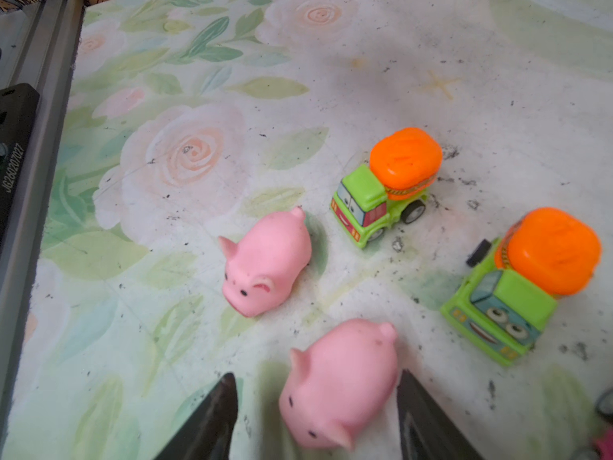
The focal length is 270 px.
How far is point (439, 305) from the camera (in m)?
0.119
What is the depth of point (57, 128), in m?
0.215
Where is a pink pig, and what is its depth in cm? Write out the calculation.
Location: (266, 261)
Edge pixels: (224, 282), (310, 243)
Size in pixels = √((310 − 224)² + (282 − 243)²) = 94 px
Physical size ≈ 4.0 cm
Depth = focal length × physical size / size in pixels = 270 × 4.0 / 94 = 11.5 cm
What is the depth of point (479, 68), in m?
0.189
